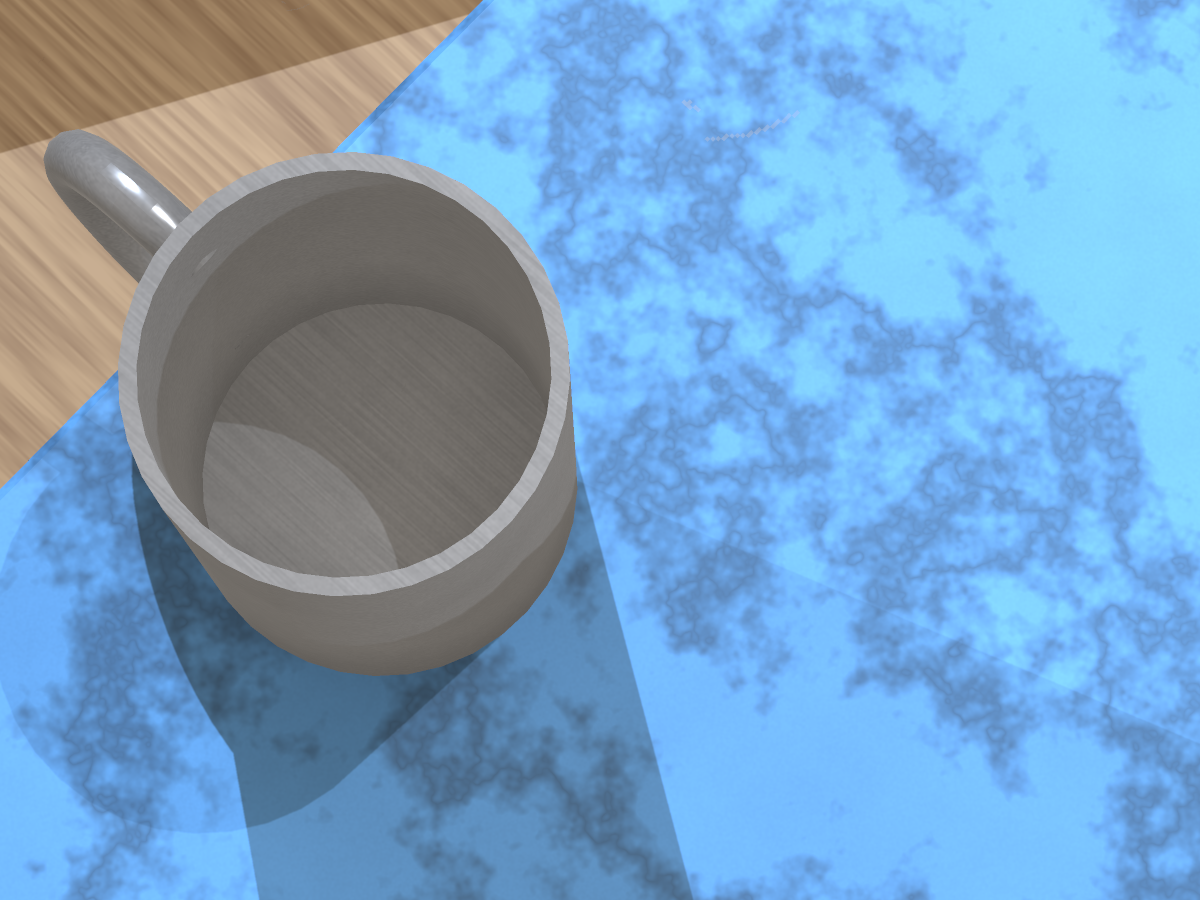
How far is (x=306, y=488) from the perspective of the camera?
758 millimetres

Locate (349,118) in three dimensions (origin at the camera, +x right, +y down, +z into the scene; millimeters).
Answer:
(-107, -141, 1742)

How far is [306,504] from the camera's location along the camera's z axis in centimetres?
75.8

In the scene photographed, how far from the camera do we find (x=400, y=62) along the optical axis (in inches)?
68.75

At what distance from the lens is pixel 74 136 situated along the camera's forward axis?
2.255 feet

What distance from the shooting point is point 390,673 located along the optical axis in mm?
754

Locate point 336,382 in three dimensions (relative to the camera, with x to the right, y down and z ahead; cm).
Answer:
(-4.9, -1.3, 76.2)

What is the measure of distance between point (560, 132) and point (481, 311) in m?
0.050

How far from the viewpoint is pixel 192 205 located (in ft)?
5.695

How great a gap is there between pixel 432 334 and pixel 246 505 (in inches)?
1.86

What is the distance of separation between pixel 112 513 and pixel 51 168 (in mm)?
92

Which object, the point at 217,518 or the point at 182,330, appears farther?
the point at 217,518

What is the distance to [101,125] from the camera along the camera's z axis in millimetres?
1742

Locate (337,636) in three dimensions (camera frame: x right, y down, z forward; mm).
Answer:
(-45, 32, 702)

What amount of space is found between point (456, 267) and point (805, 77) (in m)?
0.097

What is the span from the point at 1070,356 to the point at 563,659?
111 millimetres

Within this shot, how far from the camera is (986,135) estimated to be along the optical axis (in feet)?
2.537

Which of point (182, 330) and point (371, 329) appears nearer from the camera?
point (182, 330)

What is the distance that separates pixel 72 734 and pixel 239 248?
115 mm

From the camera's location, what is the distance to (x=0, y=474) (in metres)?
1.716
